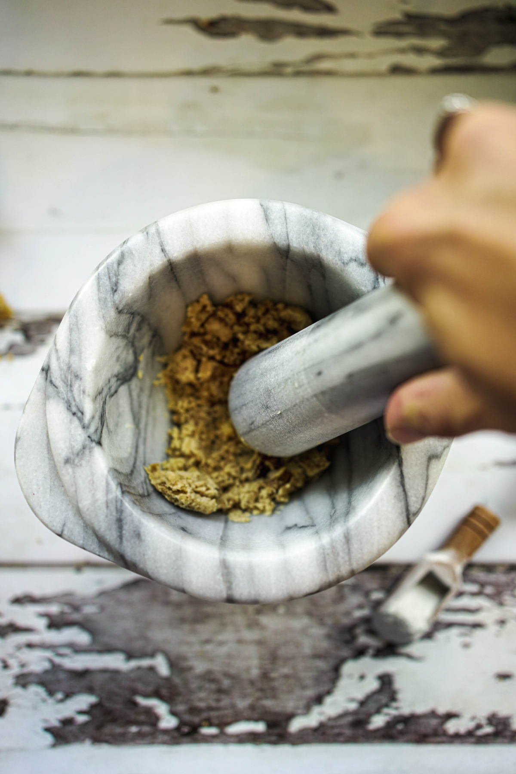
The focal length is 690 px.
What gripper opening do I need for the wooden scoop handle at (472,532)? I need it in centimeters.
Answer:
1.2 centimeters
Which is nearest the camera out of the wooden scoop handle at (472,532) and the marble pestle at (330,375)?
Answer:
the marble pestle
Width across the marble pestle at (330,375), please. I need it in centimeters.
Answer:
2.8 centimeters
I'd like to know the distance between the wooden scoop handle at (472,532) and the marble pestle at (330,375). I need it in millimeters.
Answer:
145 millimeters
